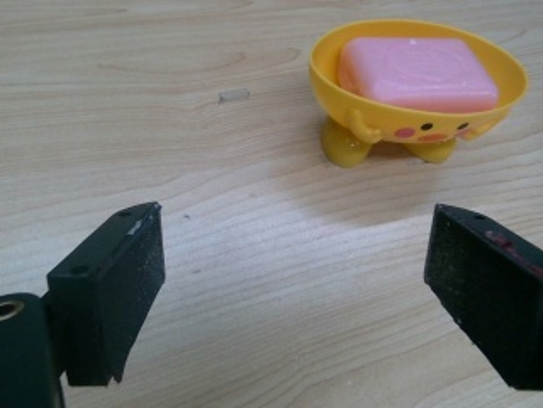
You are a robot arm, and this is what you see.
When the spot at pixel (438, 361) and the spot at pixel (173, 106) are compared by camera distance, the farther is the spot at pixel (173, 106).
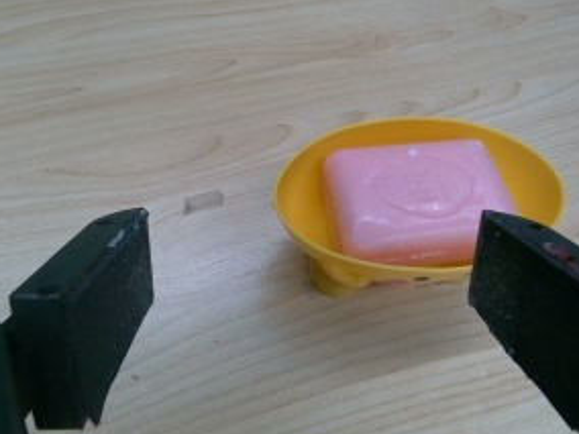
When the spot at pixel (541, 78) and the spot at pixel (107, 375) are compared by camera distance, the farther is the spot at pixel (541, 78).
